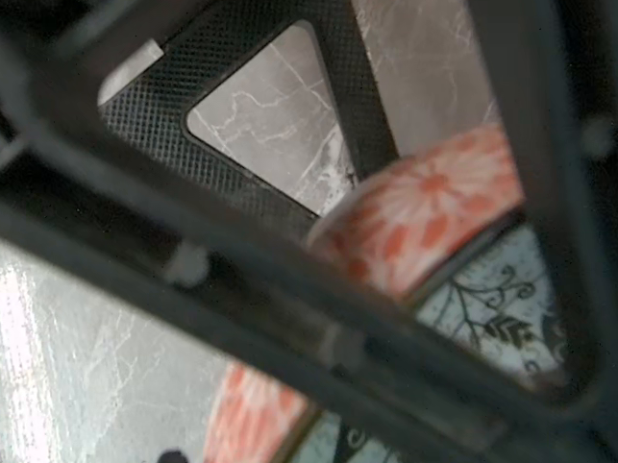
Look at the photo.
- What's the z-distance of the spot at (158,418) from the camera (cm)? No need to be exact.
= 26
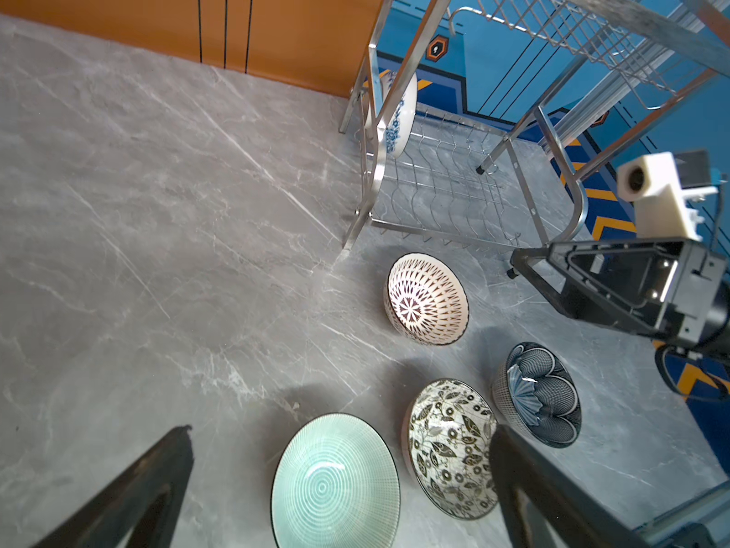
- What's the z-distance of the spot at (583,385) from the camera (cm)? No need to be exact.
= 50
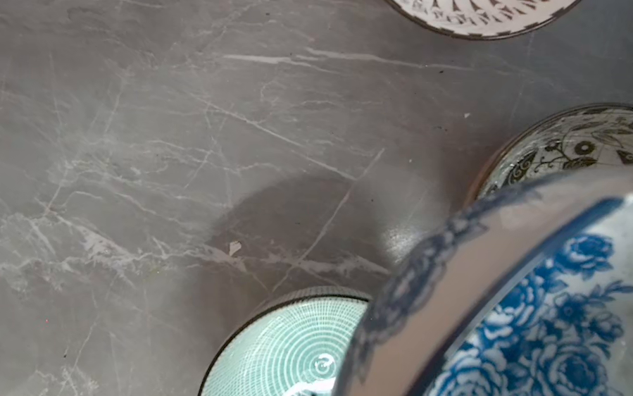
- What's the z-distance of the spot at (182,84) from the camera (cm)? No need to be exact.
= 23
